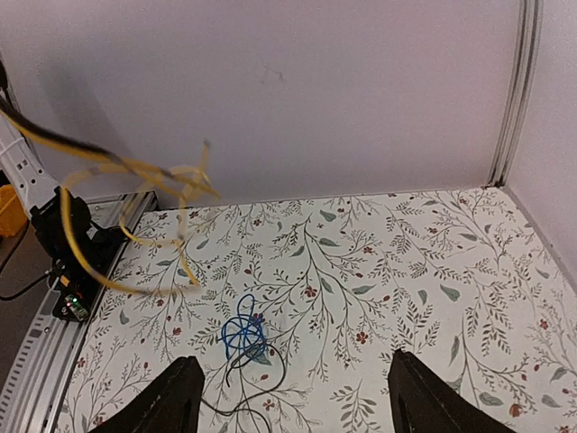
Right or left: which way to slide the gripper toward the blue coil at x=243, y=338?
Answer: Left
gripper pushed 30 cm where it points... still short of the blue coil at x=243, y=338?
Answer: No
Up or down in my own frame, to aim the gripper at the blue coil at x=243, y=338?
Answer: Down
